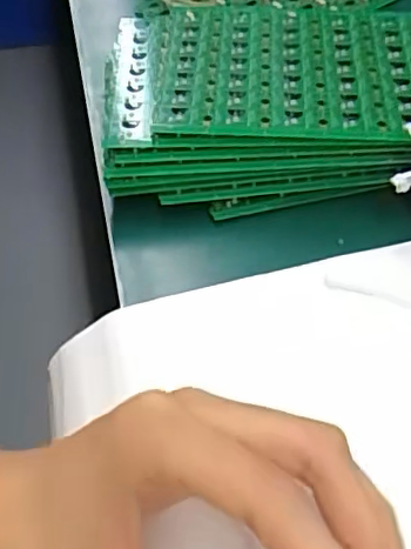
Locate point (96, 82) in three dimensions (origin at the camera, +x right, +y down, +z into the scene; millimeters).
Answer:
(-76, -134, 448)

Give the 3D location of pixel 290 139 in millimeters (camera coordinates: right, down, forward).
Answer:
(45, -71, 341)

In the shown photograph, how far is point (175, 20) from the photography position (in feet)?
1.320

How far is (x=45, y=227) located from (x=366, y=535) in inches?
76.05

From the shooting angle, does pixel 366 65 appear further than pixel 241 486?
Yes

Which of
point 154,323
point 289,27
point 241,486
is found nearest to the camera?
point 241,486

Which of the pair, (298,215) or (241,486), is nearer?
(241,486)

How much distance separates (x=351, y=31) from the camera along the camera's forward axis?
38.7cm

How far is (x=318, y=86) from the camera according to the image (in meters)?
0.362

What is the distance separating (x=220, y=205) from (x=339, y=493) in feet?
0.613

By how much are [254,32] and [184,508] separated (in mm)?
267

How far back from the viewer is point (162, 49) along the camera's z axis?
1.282 feet

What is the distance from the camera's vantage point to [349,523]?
20.8 centimetres

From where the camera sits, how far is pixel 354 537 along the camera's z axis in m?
0.207

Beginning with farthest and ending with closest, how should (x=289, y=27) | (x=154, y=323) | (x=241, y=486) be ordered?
(x=289, y=27), (x=154, y=323), (x=241, y=486)

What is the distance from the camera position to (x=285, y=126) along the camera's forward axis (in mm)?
341

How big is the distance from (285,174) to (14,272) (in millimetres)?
1839

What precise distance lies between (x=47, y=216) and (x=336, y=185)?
1.776 meters

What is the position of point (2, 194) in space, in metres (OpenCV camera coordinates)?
(-0.633, -0.256, 2.061)

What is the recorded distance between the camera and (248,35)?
0.389 m

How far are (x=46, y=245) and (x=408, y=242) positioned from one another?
71.27 inches

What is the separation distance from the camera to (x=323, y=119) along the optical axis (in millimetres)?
347
